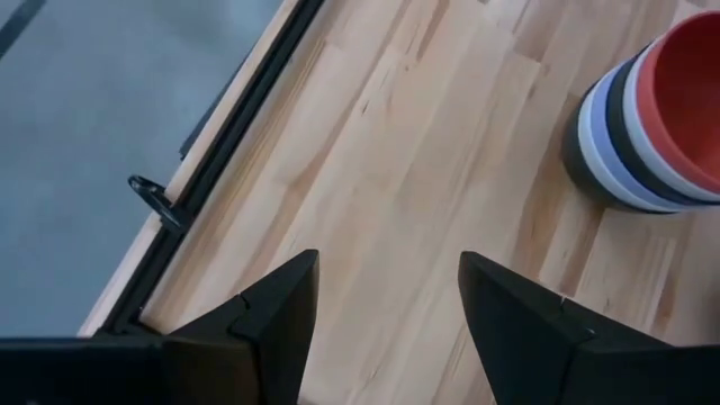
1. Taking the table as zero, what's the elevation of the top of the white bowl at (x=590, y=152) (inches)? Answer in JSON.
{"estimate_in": 4}
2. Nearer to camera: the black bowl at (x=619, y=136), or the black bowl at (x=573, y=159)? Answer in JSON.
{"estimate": "black bowl at (x=619, y=136)"}
